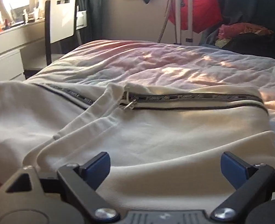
### Quick one: the red bag at 200,9 nearer the lens than the surface at 122,140?
(a) Yes (b) No
(b) No

### Camera-to-cream-white zip-up sweatshirt at 151,144 range?
(a) 25.0 cm (b) 74.2 cm (c) 36.0 cm (d) 51.7 cm
(a) 25.0 cm

### Depth of the white-backed chair at 62,16 from the viewer?
(a) 36.2 cm (b) 68.8 cm (c) 130.7 cm (d) 19.1 cm
(c) 130.7 cm

### What's the range from the camera to the surface at 185,188?
(a) 8.5 cm (b) 18.3 cm (c) 39.0 cm (d) 4.0 cm
(b) 18.3 cm

### Who is nearer to the camera, the surface at 209,21 or the surface at 209,131?
(a) the surface at 209,131 (b) the surface at 209,21
(a) the surface at 209,131

### How far are the red bag at 200,9 and the white-backed chair at 62,16 from each other?
(a) 154.4 cm (b) 98.1 cm
(b) 98.1 cm

